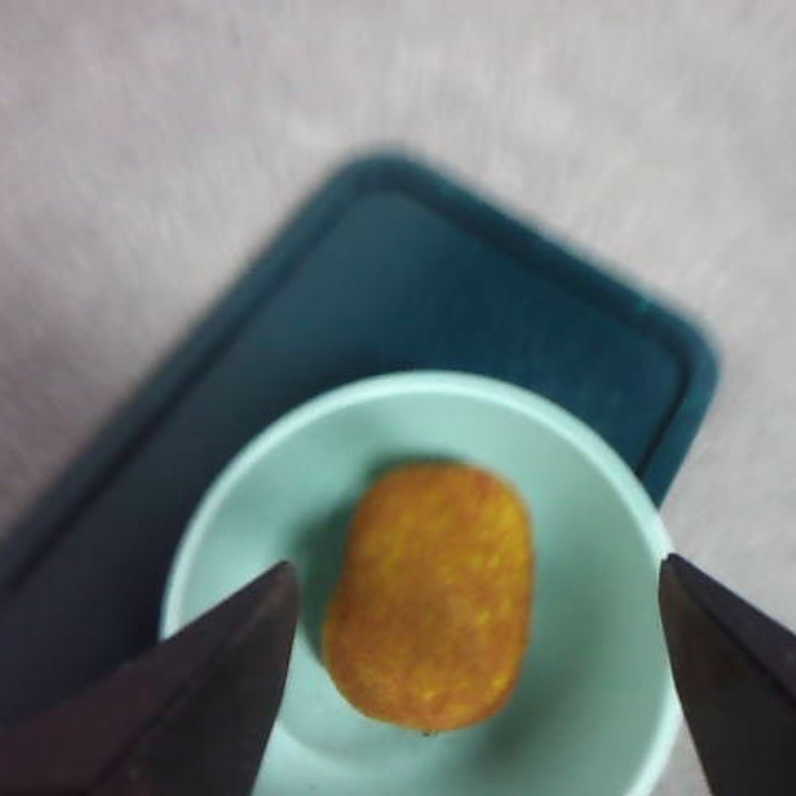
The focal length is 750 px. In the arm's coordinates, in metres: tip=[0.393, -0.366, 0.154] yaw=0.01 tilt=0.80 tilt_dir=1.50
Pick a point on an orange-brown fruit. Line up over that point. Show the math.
Orange-brown fruit: at (431, 596)
Where the gripper would land: (463, 638)
Error right in the image ~ -0.008 m
Error up in the image ~ 0.010 m
Image right, in the arm's axes = (cos(yaw), sin(yaw)) = (cos(0.01), sin(0.01)) = (1.000, 0.010)
Image up, in the arm's axes = (-sin(yaw), cos(yaw)) = (-0.010, 1.000)
Move = error right * image right + error up * image up = -0.008 * (1.000, 0.010) + 0.010 * (-0.010, 1.000) = (-0.008, 0.010) m
New position = tip + move = (0.393, -0.366) + (-0.008, 0.010) = (0.385, -0.356) m
Distance to move = sqrt((-0.008)**2 + 0.010**2) = 0.013 m
Lined up to begin with (within 0.02 m)? 0.013 < 0.02, so yes
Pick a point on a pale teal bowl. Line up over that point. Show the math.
Pale teal bowl: at (602, 548)
Where the gripper would land: (463, 638)
Error right in the image ~ 0.039 m
Error up in the image ~ 0.026 m
Image right, in the arm's axes = (cos(yaw), sin(yaw)) = (cos(0.01), sin(0.01)) = (1.000, 0.010)
Image up, in the arm's axes = (-sin(yaw), cos(yaw)) = (-0.010, 1.000)
Move = error right * image right + error up * image up = 0.039 * (1.000, 0.010) + 0.026 * (-0.010, 1.000) = (0.039, 0.026) m
New position = tip + move = (0.393, -0.366) + (0.039, 0.026) = (0.432, -0.340) m
Distance to move = sqrt(0.039**2 + 0.026**2) = 0.047 m
Lined up to begin with (within 0.02 m)? 0.047 >= 0.02, so no
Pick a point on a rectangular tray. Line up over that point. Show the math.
Rectangular tray: at (403, 281)
Where the gripper would land: (463, 638)
Error right in the image ~ -0.021 m
Error up in the image ~ 0.132 m
Image right, in the arm's axes = (cos(yaw), sin(yaw)) = (cos(0.01), sin(0.01)) = (1.000, 0.010)
Image up, in the arm's axes = (-sin(yaw), cos(yaw)) = (-0.010, 1.000)
Move = error right * image right + error up * image up = -0.021 * (1.000, 0.010) + 0.132 * (-0.010, 1.000) = (-0.022, 0.132) m
New position = tip + move = (0.393, -0.366) + (-0.022, 0.132) = (0.371, -0.234) m
Distance to move = sqrt((-0.022)**2 + 0.132**2) = 0.134 m
Lined up to begin with (within 0.02 m)? 0.134 >= 0.02, so no
